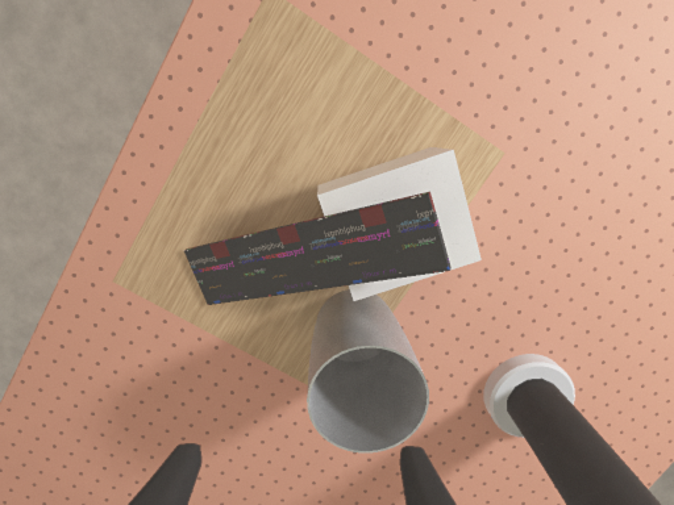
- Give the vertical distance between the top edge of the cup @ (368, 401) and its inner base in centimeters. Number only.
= 12
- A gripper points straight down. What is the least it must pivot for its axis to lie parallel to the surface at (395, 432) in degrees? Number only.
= 0
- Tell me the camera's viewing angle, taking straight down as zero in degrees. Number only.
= 15
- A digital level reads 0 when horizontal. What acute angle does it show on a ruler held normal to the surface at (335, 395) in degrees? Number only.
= 2
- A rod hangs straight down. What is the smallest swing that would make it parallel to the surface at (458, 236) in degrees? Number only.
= 90
